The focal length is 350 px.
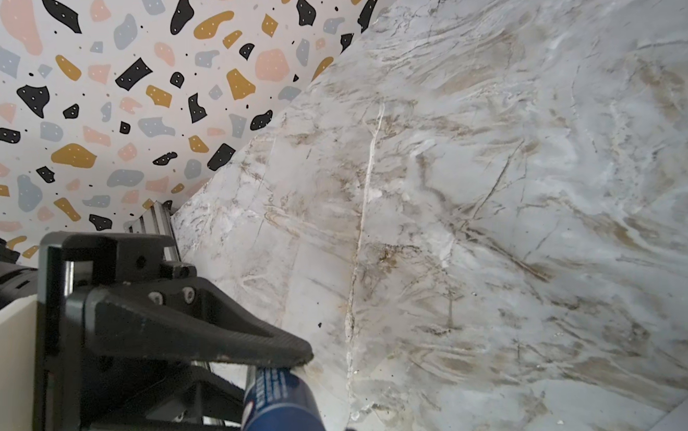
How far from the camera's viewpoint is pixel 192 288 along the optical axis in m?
0.156

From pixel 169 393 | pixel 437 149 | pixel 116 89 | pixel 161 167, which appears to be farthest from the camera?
pixel 161 167

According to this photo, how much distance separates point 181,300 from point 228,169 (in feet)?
1.522

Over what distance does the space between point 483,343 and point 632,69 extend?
0.275m

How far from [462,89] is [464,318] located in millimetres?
257

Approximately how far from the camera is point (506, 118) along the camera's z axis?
16.16 inches

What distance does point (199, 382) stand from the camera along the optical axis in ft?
0.459

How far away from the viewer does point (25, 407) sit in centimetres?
10.7

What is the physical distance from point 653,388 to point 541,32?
34.9cm

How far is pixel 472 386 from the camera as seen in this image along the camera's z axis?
0.967ft

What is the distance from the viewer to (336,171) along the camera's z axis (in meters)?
0.472

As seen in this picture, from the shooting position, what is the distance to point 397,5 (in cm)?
59.1

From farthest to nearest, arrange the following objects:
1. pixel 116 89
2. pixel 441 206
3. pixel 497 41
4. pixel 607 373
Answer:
1. pixel 116 89
2. pixel 497 41
3. pixel 441 206
4. pixel 607 373

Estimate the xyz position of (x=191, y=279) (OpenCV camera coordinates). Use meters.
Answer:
(-0.076, 0.030, 0.164)

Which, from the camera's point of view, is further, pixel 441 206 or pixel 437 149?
pixel 437 149

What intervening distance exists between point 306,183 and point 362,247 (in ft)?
0.441

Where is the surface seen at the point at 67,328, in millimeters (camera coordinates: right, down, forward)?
(-101, 39, 111)

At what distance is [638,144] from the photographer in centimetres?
34.6

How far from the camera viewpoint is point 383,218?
1.339 feet

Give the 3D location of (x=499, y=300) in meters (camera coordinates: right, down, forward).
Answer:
(0.129, 0.069, 0.321)

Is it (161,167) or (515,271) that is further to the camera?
(161,167)

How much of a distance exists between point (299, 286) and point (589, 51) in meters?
0.370

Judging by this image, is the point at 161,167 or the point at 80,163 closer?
the point at 80,163
